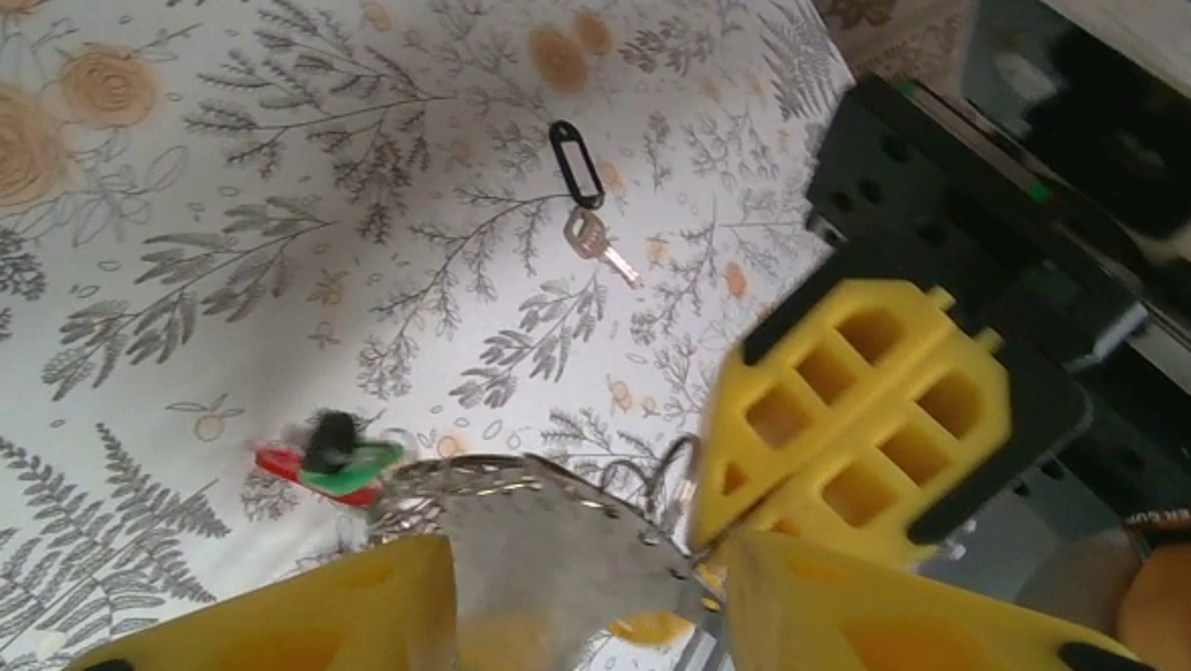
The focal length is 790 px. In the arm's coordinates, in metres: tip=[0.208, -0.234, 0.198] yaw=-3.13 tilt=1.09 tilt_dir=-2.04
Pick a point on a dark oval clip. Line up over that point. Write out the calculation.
Dark oval clip: at (566, 163)
Where the gripper would land: (153, 622)
Gap right in the picture ≈ 0.144 m
Gap up in the picture ≈ 0.211 m
Picture right, in the arm's axes = (cos(yaw), sin(yaw)) = (cos(-3.13), sin(-3.13)) = (-1.000, -0.012)
Picture up, in the arm's axes = (-sin(yaw), cos(yaw)) = (0.012, -1.000)
Move = gap right × picture right + gap up × picture up = 0.144 × (-1.000, -0.012) + 0.211 × (0.012, -1.000) = (-0.141, -0.213) m
Target = tip + move = (0.208, -0.234) + (-0.141, -0.213) = (0.067, -0.447) m
Distance to move = √((-0.141)² + (-0.213)²) = 0.255 m
Lined up to begin with (within 0.02 m)? 0.255 ≥ 0.02, so no
